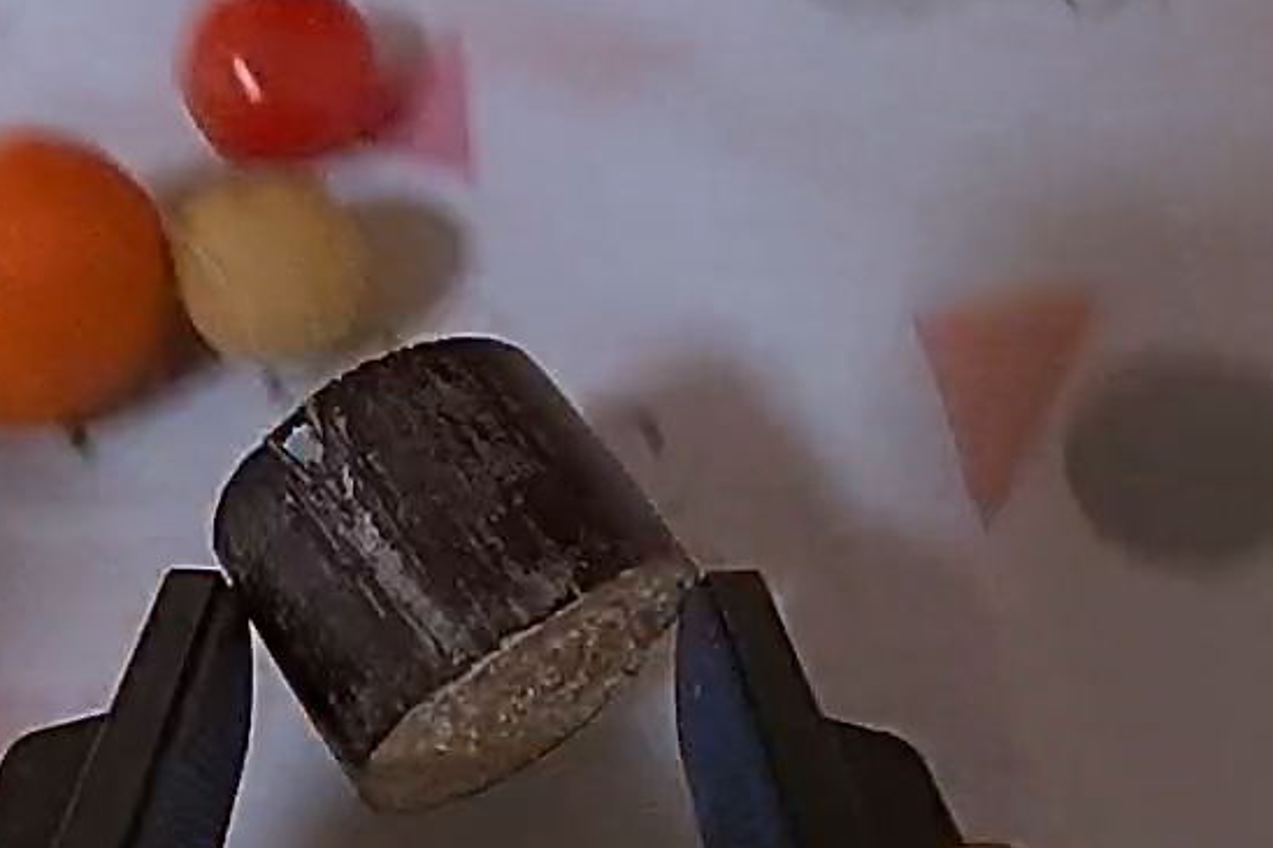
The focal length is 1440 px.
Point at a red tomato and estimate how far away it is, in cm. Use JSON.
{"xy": [277, 66], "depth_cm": 19.6}
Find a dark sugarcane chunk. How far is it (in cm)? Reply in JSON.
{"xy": [444, 558], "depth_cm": 10.5}
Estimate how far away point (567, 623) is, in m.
0.11
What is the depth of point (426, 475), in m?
0.11
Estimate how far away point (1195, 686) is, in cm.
13.0
